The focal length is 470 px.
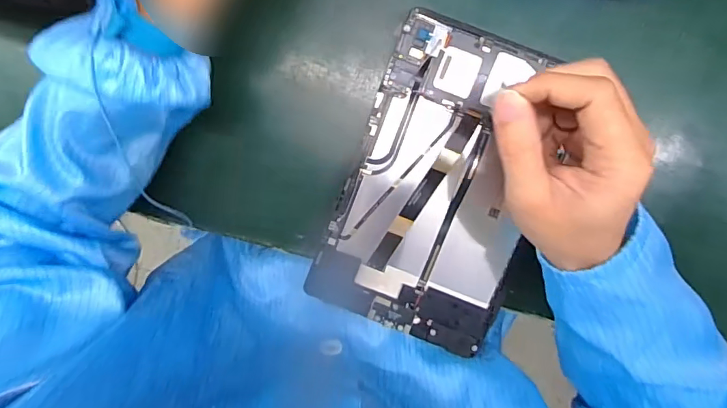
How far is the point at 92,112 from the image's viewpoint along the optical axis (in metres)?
0.296

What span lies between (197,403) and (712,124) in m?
0.445

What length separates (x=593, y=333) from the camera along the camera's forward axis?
319mm

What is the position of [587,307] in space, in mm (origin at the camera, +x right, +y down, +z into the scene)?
(143, 66, 307)

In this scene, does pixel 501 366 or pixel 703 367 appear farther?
pixel 501 366

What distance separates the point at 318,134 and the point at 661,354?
0.975 ft

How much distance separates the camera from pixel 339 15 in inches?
15.10

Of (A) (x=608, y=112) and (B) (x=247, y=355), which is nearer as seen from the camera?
(A) (x=608, y=112)

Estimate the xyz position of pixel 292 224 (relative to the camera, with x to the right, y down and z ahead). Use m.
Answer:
(-0.063, 0.018, 0.419)

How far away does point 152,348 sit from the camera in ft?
1.041

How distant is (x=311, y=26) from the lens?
38.4 cm

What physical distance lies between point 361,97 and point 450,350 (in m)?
0.222

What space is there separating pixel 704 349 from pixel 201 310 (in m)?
0.367

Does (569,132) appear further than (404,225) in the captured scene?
No

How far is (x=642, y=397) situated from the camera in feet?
1.115

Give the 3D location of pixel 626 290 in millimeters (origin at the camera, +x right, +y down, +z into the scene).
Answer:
(160, 52, 291)

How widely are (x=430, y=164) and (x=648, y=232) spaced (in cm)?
15.3

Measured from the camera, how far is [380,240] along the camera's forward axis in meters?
0.386

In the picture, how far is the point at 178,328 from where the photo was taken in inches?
13.56

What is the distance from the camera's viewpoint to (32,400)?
241mm

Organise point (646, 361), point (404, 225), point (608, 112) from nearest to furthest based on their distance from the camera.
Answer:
point (608, 112), point (646, 361), point (404, 225)

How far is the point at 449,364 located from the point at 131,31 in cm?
33.7

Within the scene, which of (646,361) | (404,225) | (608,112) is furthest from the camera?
(404,225)
